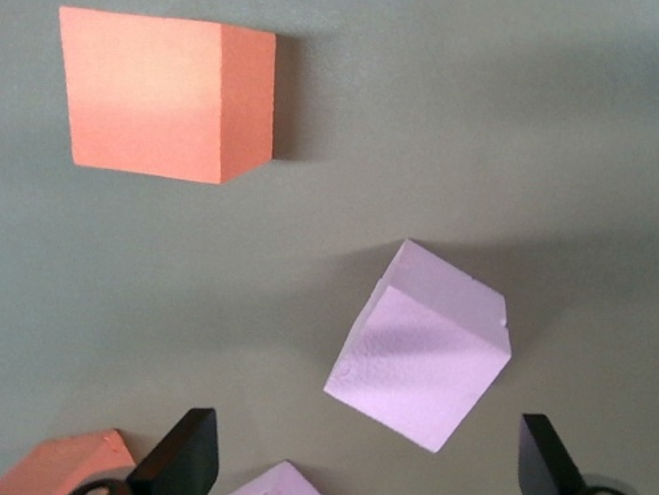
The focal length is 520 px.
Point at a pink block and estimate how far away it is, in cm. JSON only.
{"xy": [425, 349], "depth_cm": 21.5}
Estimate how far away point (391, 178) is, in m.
0.26
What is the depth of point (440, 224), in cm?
26.2
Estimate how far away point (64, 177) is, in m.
0.27
